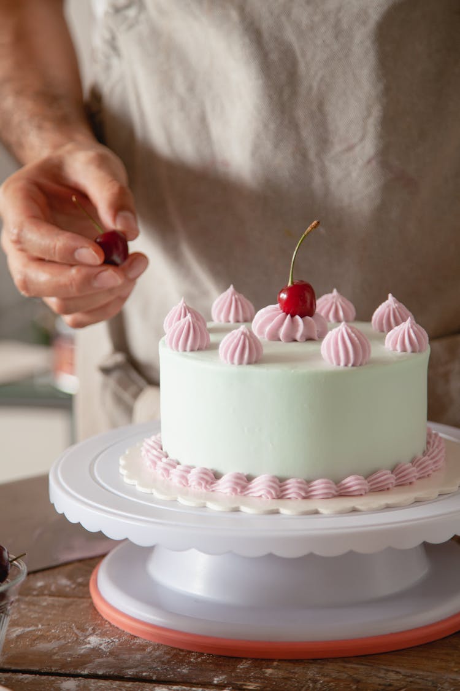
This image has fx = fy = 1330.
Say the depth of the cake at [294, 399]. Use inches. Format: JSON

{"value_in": 31.9}

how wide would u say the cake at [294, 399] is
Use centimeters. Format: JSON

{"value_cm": 16.5}

